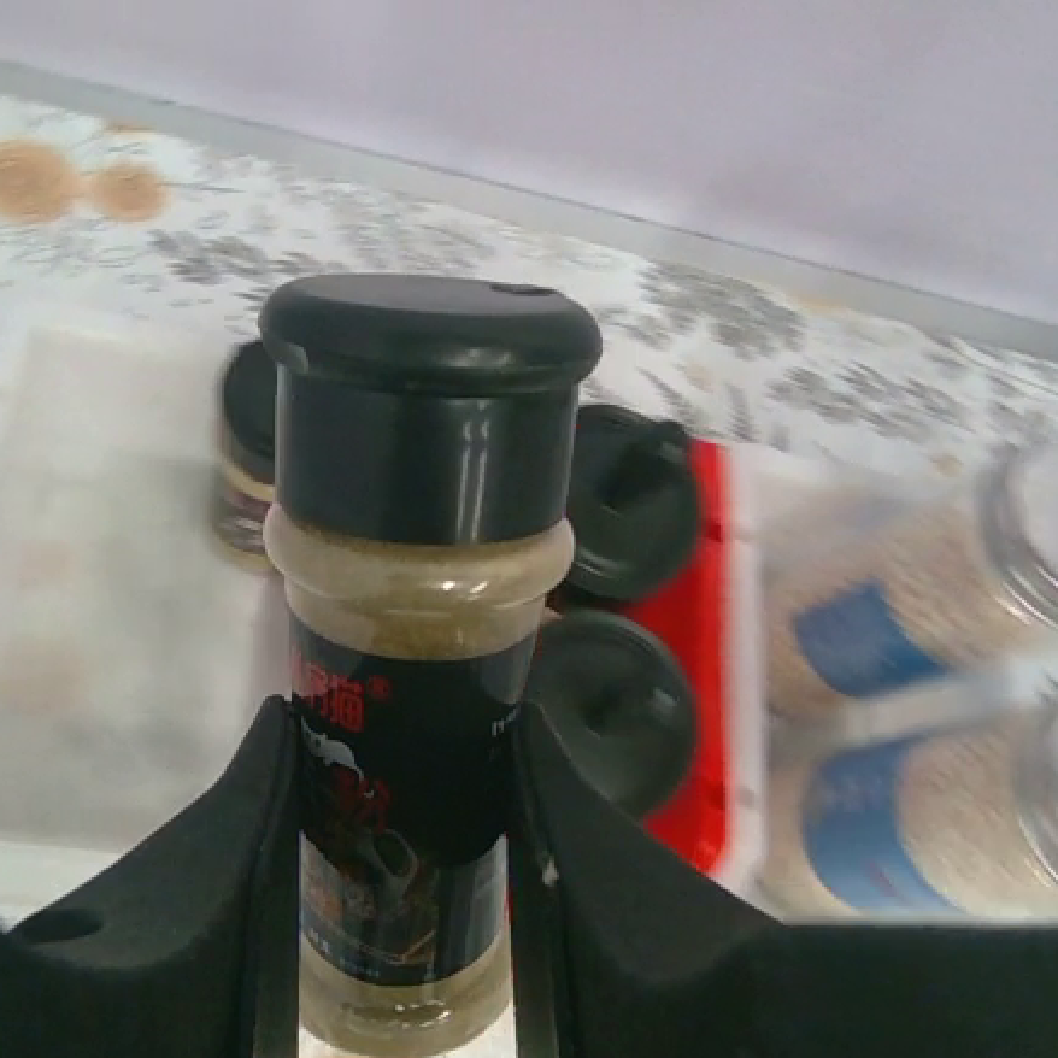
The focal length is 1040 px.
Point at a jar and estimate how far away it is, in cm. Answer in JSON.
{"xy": [1032, 560], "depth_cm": 28.4}
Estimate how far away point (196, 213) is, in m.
0.428
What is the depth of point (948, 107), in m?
0.422
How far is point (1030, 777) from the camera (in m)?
0.271
